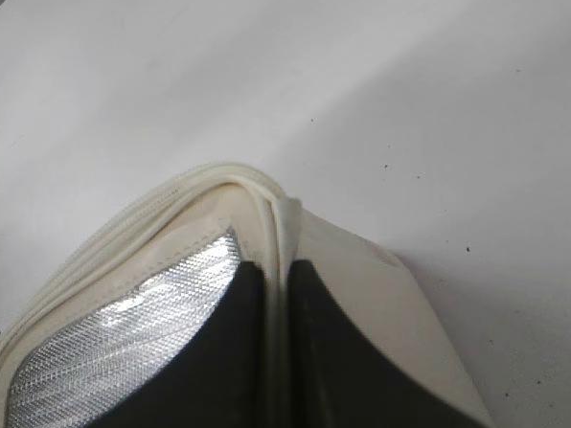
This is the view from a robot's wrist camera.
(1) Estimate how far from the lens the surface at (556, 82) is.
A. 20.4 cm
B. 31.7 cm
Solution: A. 20.4 cm
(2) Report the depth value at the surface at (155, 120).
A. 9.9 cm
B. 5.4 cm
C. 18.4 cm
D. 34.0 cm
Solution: D. 34.0 cm
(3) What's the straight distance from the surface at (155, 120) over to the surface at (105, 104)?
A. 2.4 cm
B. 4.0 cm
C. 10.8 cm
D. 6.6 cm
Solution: D. 6.6 cm
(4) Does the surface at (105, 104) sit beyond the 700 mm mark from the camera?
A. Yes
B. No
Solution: B. No
